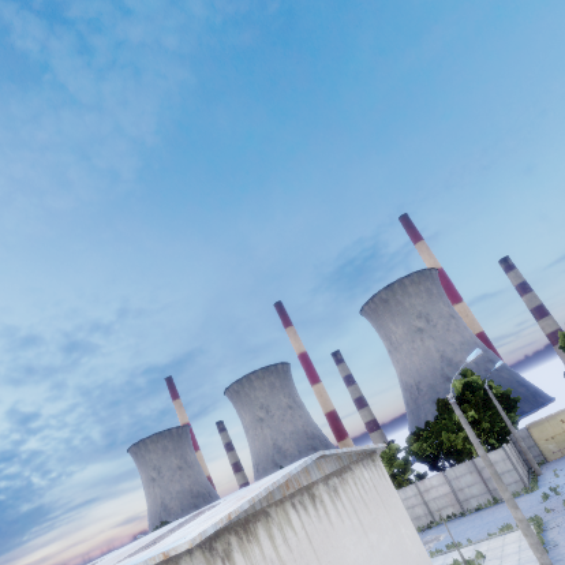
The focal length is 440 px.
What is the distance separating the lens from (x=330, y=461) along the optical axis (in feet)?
63.1

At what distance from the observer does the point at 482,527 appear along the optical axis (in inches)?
1163

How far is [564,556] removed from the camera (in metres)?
19.5

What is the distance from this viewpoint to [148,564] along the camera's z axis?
10.4 m

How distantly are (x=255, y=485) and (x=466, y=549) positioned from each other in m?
18.7

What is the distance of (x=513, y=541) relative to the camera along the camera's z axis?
2429 cm

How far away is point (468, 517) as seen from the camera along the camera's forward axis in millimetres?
33639

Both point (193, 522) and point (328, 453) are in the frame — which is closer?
point (193, 522)

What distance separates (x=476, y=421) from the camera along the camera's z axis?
38.6 metres

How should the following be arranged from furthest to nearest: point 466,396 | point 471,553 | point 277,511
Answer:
point 466,396, point 471,553, point 277,511

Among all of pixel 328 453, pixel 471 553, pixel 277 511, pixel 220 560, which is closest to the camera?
pixel 220 560

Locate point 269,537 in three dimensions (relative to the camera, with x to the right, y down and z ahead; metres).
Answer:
(-0.42, 8.25, 13.02)

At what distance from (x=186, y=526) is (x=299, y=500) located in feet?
13.9

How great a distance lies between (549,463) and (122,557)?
1615 inches

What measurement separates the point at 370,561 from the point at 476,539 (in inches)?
597

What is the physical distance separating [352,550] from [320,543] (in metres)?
2.39

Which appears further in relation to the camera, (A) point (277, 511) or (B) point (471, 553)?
(B) point (471, 553)

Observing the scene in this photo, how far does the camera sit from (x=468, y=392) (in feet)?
141

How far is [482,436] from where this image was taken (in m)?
38.3

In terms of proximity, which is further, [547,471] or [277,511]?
[547,471]

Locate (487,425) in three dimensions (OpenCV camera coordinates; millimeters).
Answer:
(18989, 13489, 39217)

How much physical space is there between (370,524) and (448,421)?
87.9 ft

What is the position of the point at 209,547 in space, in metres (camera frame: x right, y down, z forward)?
(-1.98, 7.25, 10.92)
